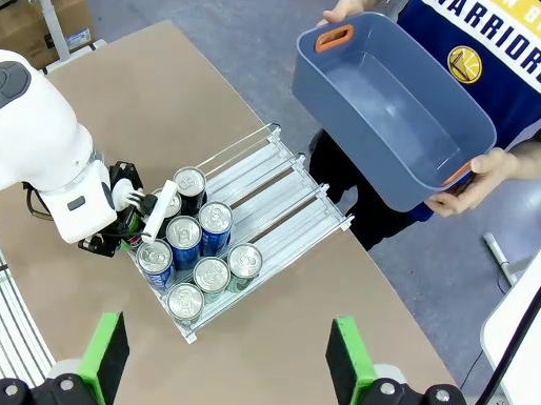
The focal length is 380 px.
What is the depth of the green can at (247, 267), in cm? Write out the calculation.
True span ≈ 4.5 cm
Opposite edges: (229, 267), (261, 267)
Span in pixels = 261 − 229 = 32 px
Distance from the camera = focal length × true span ÷ span in pixels = 380 × 4.5 ÷ 32 = 53.4 cm
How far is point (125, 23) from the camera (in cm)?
198.7
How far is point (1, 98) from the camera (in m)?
0.277
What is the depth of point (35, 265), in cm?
65.1
